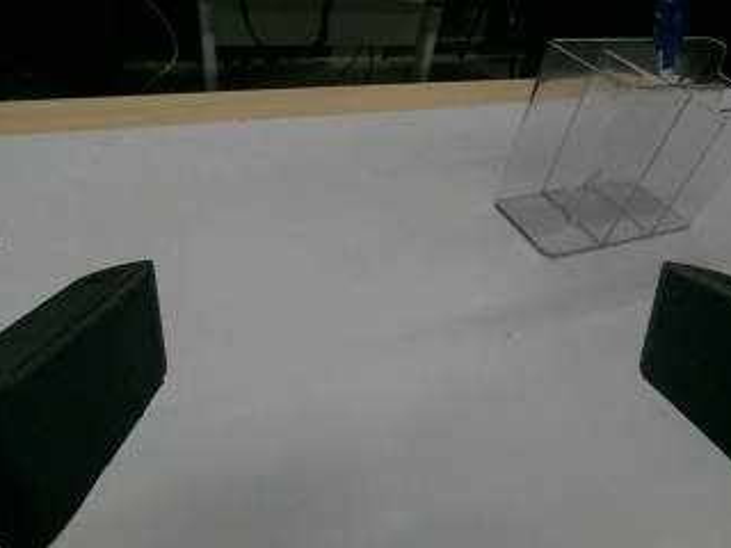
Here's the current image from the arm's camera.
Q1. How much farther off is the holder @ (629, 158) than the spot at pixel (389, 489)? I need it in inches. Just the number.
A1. 3.4

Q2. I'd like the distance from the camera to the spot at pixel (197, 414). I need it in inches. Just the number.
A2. 7.5

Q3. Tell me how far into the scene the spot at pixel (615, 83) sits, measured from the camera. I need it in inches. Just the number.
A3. 9.5

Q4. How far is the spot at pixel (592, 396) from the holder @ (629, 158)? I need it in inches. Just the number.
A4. 5.2

